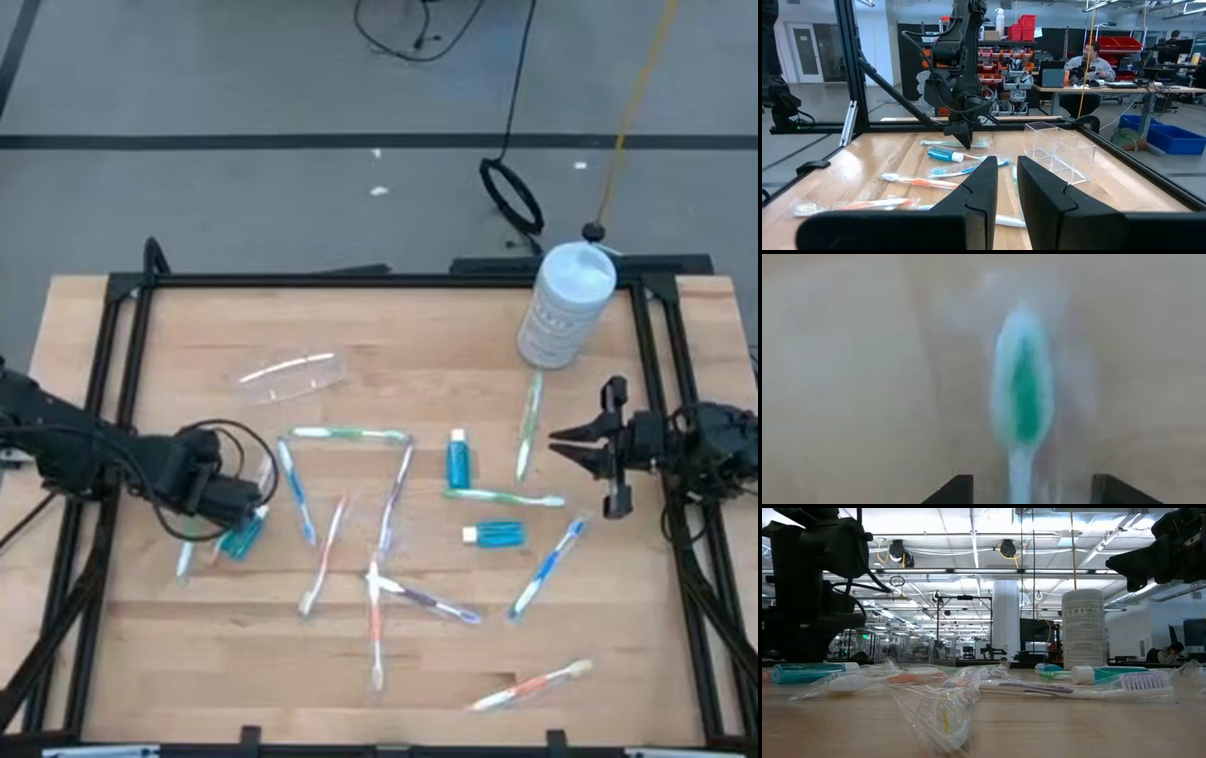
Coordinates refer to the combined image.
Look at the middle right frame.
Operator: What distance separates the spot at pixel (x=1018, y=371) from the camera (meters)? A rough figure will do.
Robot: Approximately 0.11 m.
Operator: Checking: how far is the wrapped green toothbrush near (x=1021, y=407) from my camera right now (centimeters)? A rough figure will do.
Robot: It's 11 cm away.
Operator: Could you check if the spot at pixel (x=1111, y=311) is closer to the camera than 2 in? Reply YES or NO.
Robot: NO.
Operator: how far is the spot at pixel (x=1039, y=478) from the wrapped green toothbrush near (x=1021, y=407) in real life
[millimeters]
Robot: Approximately 18 mm.
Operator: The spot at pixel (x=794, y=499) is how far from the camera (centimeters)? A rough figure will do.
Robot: It's roughly 12 cm from the lens.
